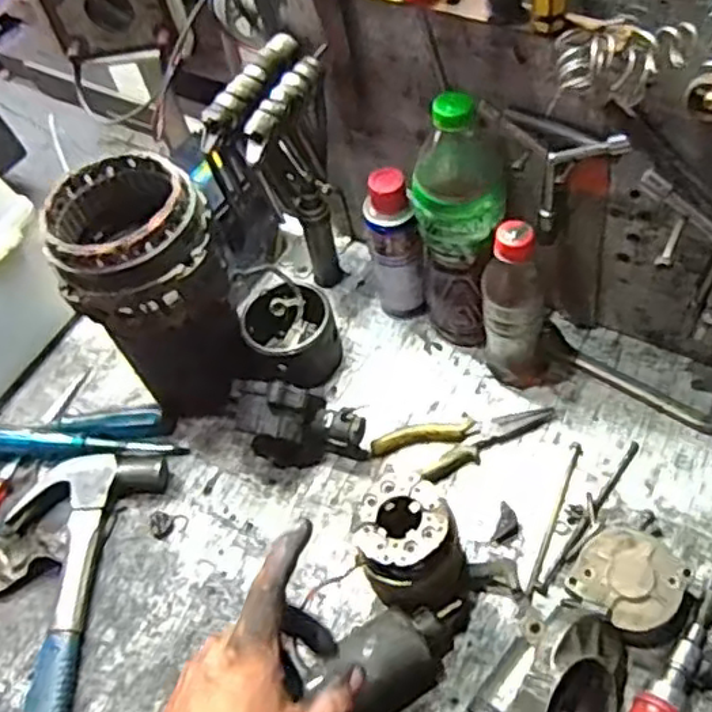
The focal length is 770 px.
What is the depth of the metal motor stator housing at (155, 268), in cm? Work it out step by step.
Edges: (105, 157), (191, 418)
Actual size ≈ 25.0 cm
Apparent size = sqrt((191 - 105)^2 + (418 - 157)^2) = 275 px
Distance from the camera = focal length * actual size / apparent size = 770 * 25.0 / 275 = 70.0 cm
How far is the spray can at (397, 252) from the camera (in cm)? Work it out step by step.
Edges: (379, 169), (409, 319)
Actual size ≈ 15.0 cm
Apparent size = sqrt((409 - 379)^2 + (319 - 169)^2) = 153 px
Distance from the camera = focal length * actual size / apparent size = 770 * 15.0 / 153 = 75.5 cm
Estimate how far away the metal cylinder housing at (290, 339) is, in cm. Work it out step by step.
Edges: (292, 278), (292, 384)
Actual size ≈ 10.5 cm
Apparent size = 384 - 278 = 106 px
Distance from the camera = focal length * actual size / apparent size = 770 * 10.5 / 106 = 76.3 cm
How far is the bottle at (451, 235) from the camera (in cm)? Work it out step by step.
Edges: (458, 90), (458, 346)
Actual size ≈ 22.7 cm
Apparent size = 346 - 90 = 256 px
Distance from the camera = focal length * actual size / apparent size = 770 * 22.7 / 256 = 68.3 cm
